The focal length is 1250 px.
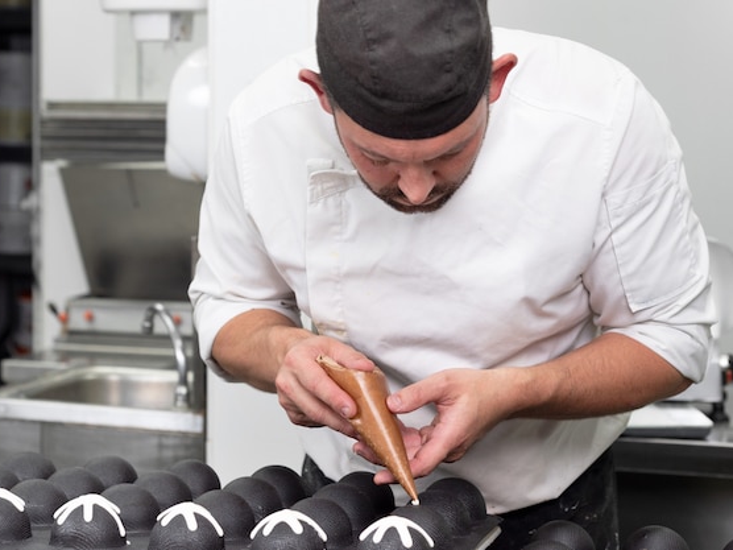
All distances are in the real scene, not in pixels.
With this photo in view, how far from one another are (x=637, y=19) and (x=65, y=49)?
7.33ft

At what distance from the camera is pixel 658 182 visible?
1.70 metres

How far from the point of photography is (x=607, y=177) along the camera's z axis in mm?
1687

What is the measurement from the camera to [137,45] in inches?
174

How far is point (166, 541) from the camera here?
1.40m

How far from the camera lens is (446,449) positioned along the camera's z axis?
1494 millimetres

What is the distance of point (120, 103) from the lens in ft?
13.4

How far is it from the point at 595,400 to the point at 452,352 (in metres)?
0.21

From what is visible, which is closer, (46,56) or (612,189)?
(612,189)

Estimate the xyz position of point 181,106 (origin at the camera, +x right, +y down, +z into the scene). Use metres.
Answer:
(-0.40, -0.37, 2.72)

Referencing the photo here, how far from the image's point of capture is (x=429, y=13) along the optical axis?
4.59 feet

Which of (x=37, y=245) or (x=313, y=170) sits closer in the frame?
(x=313, y=170)

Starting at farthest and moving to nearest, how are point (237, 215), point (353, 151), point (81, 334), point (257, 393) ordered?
point (81, 334)
point (257, 393)
point (237, 215)
point (353, 151)

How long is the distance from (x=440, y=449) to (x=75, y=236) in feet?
10.6

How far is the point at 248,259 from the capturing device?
1.89 metres

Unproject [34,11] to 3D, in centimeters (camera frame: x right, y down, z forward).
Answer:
(-141, -112, 530)

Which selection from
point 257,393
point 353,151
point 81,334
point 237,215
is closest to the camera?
point 353,151

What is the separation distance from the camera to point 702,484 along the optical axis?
2.63 meters

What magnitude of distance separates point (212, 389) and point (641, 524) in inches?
37.6

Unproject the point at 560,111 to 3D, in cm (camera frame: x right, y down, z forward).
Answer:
(26, -22, 170)

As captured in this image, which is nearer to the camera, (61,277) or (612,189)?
(612,189)

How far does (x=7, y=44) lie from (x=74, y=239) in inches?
71.7

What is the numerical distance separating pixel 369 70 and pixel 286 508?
58 centimetres
